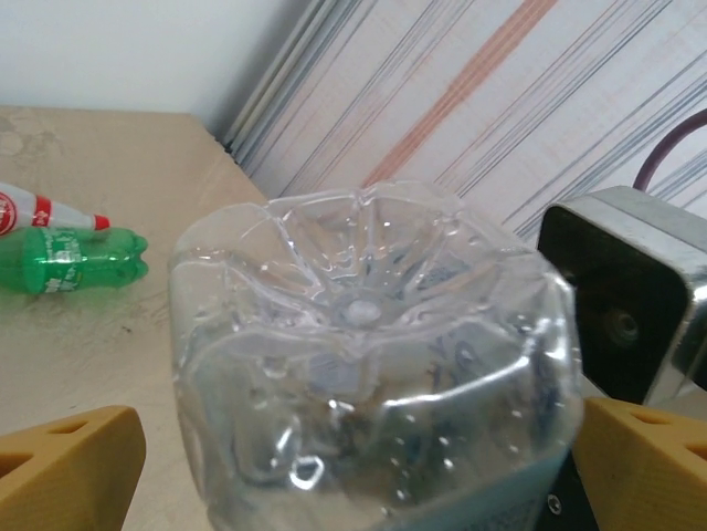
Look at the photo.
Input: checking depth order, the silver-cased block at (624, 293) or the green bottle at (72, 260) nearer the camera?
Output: the silver-cased block
